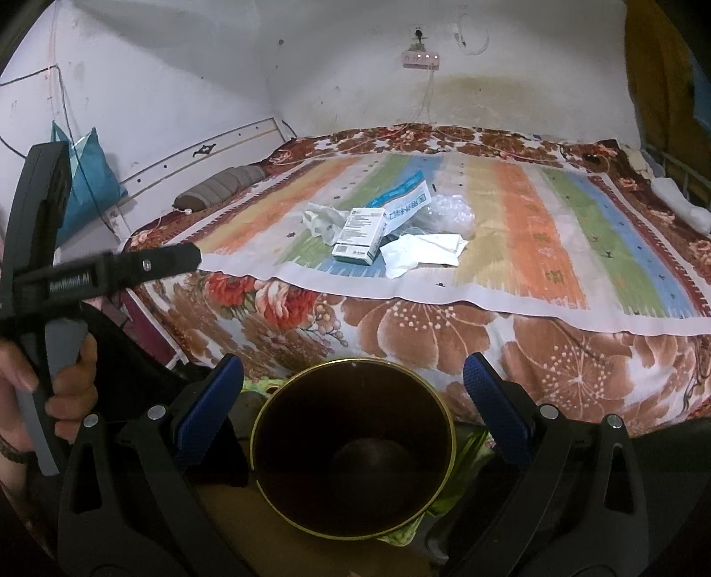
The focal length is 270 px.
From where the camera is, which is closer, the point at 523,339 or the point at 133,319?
the point at 523,339

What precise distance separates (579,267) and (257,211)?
80.5 centimetres

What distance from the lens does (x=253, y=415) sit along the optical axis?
0.508 meters

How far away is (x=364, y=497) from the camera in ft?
1.234

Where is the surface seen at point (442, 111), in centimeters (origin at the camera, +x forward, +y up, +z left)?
(113.7, 85.5, -45.2)

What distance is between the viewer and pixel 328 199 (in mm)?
733

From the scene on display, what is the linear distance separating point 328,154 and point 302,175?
318mm

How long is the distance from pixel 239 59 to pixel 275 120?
0.502m

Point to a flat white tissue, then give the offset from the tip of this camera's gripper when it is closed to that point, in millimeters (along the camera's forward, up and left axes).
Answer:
(422, 253), offset (272, 77, -104)

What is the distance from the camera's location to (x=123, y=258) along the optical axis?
0.097 m

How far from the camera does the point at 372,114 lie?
130.5 cm

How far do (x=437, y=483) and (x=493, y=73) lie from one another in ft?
4.896

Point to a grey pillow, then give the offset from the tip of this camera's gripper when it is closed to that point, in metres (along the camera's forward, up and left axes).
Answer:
[220, 191], offset (0.838, 0.395, 0.534)

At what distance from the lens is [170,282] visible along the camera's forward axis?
1.858 ft

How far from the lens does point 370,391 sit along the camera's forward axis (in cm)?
39.8

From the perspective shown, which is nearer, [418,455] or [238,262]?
[418,455]

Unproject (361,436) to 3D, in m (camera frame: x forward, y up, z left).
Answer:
(0.491, -0.319, -0.018)

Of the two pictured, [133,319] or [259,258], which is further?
[133,319]

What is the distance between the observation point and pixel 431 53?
0.938 meters
